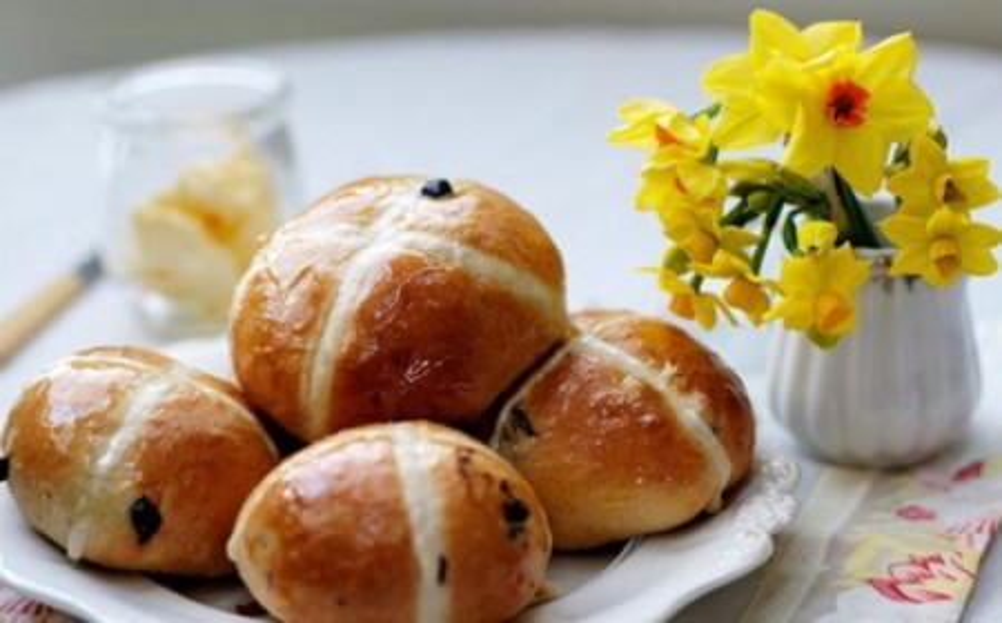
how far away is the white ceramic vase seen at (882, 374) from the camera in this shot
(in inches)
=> 35.5 inches.
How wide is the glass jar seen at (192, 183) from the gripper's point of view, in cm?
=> 7.6 centimeters.
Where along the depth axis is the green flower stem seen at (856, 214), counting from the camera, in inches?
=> 34.8 inches.
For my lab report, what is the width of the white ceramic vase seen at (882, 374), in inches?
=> 2.6 inches.
